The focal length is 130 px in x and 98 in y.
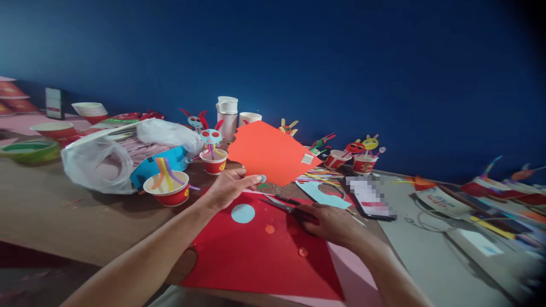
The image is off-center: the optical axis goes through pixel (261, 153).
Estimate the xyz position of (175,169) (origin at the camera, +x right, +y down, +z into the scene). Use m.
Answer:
(-0.238, 0.060, 0.370)

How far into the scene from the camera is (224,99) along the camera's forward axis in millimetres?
390

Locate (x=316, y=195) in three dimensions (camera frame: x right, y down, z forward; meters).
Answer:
(0.155, 0.161, 0.382)

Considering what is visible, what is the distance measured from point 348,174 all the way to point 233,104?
20.77 inches

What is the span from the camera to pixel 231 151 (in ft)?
0.89

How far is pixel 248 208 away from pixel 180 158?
0.846 feet

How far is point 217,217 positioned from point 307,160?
0.25 metres

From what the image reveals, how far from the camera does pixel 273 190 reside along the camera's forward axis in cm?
38.4

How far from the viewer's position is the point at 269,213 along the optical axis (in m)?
0.31

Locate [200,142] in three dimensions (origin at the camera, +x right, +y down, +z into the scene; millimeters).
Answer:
(-183, -41, 397)

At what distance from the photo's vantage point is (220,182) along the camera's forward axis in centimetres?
22.0

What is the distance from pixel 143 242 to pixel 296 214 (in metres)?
0.27

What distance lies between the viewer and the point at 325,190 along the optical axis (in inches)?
16.13

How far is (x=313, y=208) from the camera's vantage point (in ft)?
0.90

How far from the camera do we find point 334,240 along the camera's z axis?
0.733 feet

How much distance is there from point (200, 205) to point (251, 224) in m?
0.15

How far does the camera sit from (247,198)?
0.34 meters
